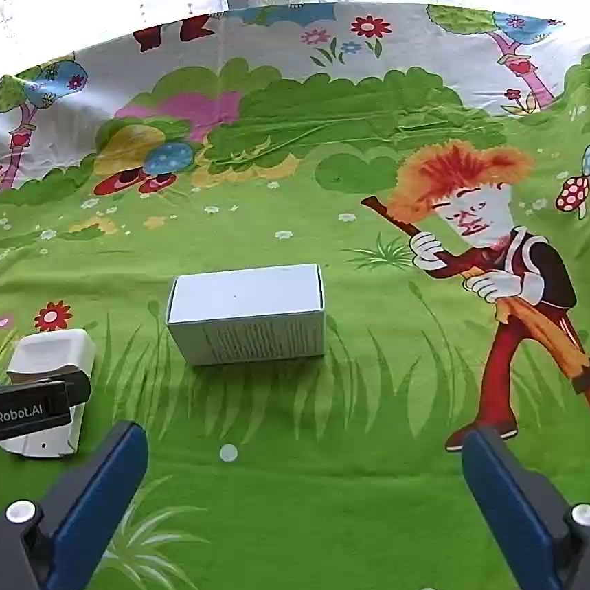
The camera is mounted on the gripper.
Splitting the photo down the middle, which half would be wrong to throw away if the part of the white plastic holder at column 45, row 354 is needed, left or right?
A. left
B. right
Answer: A. left
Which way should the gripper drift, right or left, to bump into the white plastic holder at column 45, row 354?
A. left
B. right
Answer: A. left
